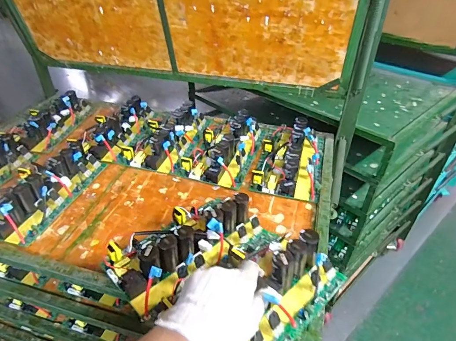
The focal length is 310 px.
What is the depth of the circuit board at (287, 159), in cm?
70.1
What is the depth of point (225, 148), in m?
0.706
